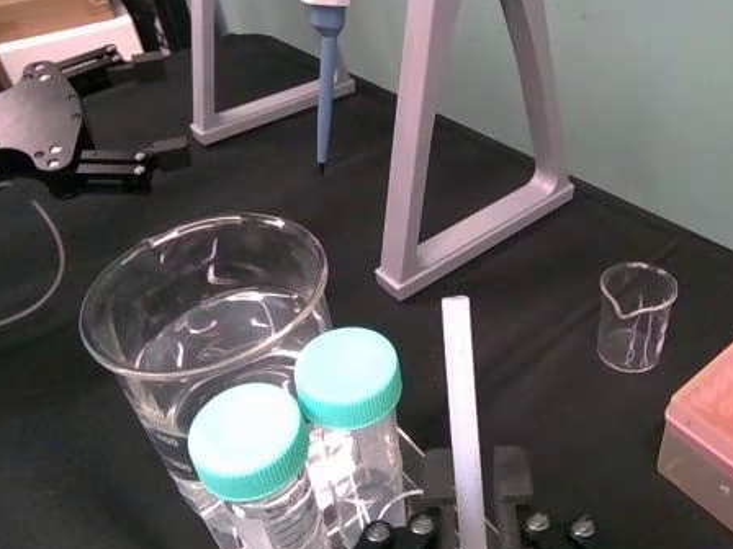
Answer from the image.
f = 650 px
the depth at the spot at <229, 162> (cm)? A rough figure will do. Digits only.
57
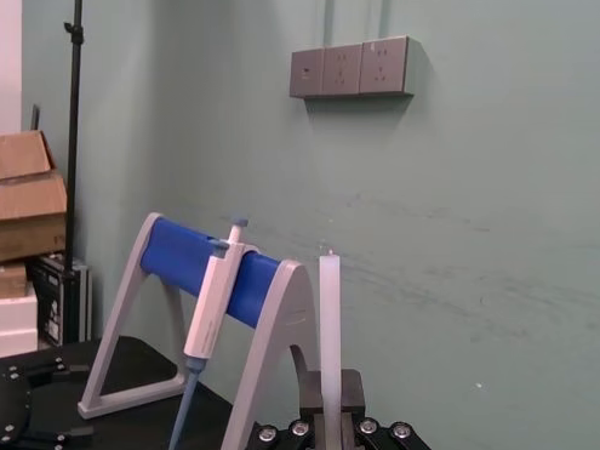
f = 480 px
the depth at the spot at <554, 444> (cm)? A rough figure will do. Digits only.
64
